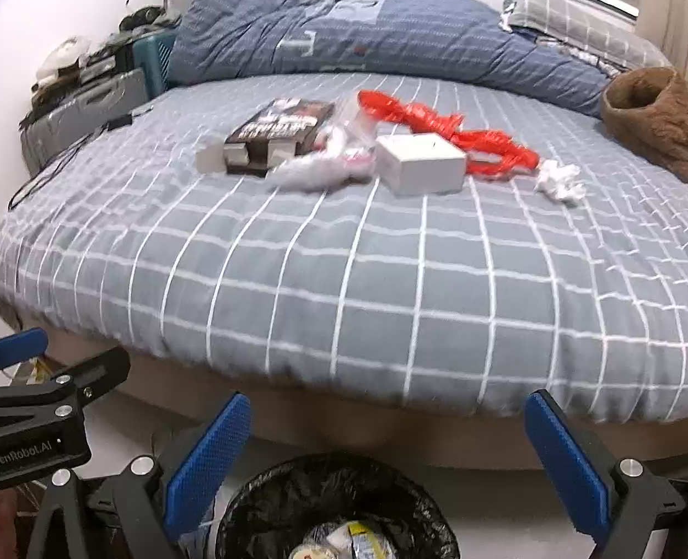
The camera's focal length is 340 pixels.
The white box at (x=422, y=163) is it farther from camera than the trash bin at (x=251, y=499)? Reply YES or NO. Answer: NO
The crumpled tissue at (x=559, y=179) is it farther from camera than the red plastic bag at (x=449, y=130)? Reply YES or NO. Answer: NO
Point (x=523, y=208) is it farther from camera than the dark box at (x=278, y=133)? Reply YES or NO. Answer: NO
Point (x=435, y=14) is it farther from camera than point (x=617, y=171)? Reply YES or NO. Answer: YES
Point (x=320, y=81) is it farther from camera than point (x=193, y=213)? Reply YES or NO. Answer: YES
